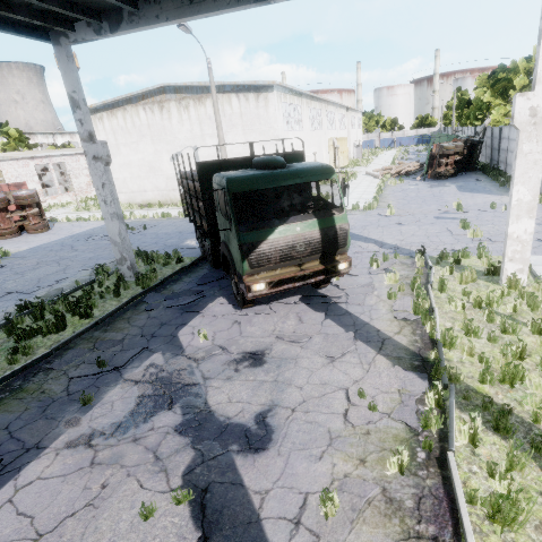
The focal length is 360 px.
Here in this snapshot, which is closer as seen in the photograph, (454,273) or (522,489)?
(522,489)

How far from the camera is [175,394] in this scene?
7.13 meters

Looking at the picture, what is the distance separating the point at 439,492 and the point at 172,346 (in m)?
6.45

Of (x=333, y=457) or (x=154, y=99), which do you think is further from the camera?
(x=154, y=99)

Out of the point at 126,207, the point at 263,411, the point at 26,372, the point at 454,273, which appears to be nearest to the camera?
the point at 263,411

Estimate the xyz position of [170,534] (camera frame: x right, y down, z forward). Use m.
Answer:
(-1.19, 3.18, 4.42)

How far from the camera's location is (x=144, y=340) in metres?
9.32

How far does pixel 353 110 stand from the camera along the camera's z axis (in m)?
60.6

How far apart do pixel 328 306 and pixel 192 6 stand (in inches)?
342

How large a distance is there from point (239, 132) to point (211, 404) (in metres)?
24.5

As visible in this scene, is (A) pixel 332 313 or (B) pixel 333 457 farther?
(A) pixel 332 313

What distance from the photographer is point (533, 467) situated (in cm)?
416

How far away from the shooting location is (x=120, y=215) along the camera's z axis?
13403 millimetres

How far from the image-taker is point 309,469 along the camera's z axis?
198 inches

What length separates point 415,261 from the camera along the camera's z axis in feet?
40.0

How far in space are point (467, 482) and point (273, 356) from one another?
4.33m

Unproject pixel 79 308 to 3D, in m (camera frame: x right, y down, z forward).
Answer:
(-5.92, 1.19, 11.94)

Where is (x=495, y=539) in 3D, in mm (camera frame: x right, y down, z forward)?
(2512, 3007, 3763)

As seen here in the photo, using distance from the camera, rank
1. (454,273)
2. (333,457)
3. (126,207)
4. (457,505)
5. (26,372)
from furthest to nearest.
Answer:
(126,207), (454,273), (26,372), (333,457), (457,505)

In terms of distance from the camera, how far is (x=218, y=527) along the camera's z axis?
176 inches

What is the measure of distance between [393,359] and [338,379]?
1273 millimetres

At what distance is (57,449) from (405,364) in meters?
6.28

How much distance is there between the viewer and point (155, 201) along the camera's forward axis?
106 ft
